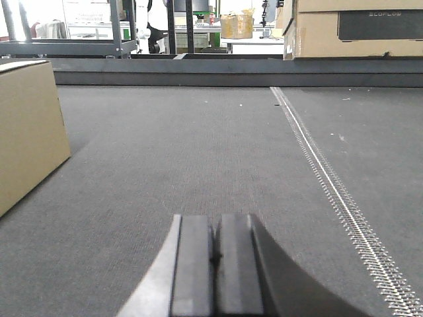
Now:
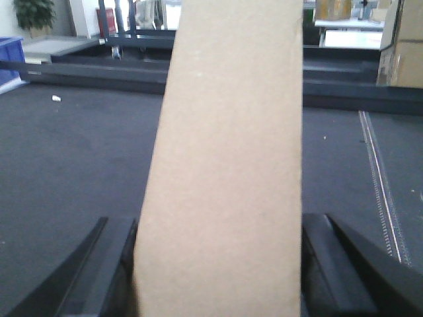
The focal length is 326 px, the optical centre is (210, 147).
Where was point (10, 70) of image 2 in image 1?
out of view
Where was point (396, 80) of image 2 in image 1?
[301, 50]
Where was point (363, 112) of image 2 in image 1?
[274, 87]
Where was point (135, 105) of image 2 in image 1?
hidden
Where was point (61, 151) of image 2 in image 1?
out of view
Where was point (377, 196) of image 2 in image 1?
[299, 141]
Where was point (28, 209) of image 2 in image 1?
out of view
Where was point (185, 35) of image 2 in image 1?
moved
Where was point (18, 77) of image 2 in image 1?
out of view
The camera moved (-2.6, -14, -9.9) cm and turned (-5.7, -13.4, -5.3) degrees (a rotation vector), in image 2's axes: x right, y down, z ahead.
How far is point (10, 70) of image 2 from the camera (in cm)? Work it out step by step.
Same point in image 1: out of view, so can't triangulate
Depth ~ 132.3 cm
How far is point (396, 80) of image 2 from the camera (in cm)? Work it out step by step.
Same point in image 1: (301, 50)
Lens distortion: small
Without the rotation = (301, 50) rotated by (5.7, 13.4, 5.3) degrees = (408, 15)
Disparity in y = 15 - 80 = -65 px
Pixels from centre = 15 - 147 = -132 px
Depth = (focal length * move down - pixels from centre * move ahead) / disparity = (326 * (-14) - (-132) * (-9.9)) / (-65) = (-4564 - 1306.8) / (-65) = -5870.8 / (-65) = 90.3 cm
